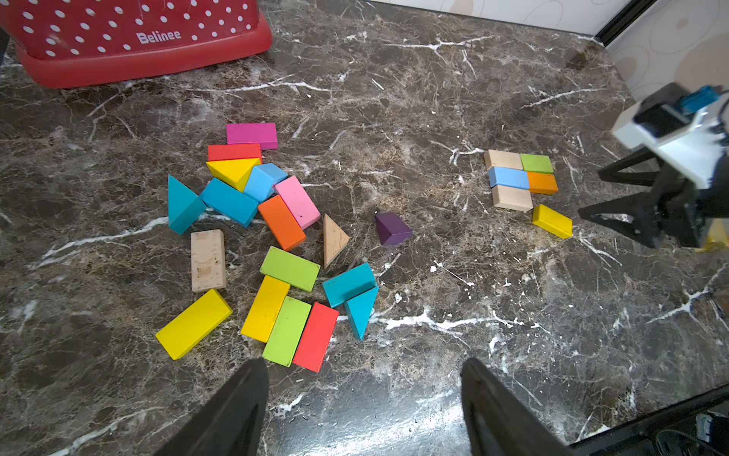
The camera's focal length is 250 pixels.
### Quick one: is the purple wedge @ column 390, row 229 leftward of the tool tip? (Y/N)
N

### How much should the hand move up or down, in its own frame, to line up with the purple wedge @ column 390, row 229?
Down by 5.3 centimetres

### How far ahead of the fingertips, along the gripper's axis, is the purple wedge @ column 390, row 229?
Approx. 21.3 centimetres

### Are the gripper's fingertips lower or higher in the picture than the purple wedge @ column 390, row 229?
Lower

